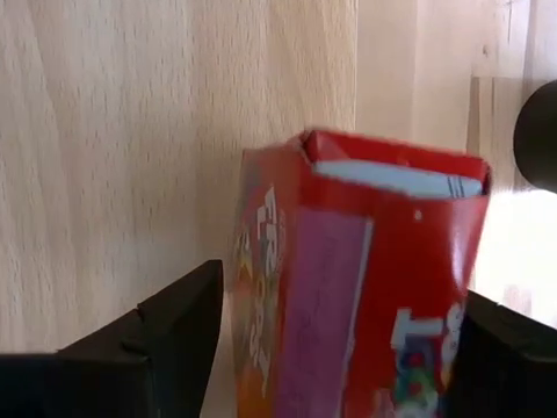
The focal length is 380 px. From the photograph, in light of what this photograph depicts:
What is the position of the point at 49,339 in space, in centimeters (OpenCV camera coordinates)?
(-10.5, 6.0, 17.0)

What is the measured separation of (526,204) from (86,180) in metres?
0.300

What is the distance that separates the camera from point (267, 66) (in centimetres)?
17.7

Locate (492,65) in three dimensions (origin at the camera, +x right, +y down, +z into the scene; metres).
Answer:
(0.149, -0.100, 0.261)

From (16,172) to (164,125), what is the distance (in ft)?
0.211

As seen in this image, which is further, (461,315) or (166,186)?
(166,186)

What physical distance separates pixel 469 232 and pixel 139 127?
145mm

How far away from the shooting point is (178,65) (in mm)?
166

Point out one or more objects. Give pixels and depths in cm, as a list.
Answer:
- red cereal box (361, 267): 6.2 cm

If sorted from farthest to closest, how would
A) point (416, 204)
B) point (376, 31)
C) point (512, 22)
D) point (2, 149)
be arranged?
point (512, 22)
point (376, 31)
point (2, 149)
point (416, 204)

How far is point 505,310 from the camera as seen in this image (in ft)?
0.235

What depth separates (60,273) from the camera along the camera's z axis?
0.167 m

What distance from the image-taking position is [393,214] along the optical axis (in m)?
0.061

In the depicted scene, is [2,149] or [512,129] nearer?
[2,149]

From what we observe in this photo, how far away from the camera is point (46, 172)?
0.159m

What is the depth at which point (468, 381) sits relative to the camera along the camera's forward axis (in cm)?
6.9

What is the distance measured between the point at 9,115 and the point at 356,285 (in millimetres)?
161

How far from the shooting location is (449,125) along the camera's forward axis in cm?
25.9
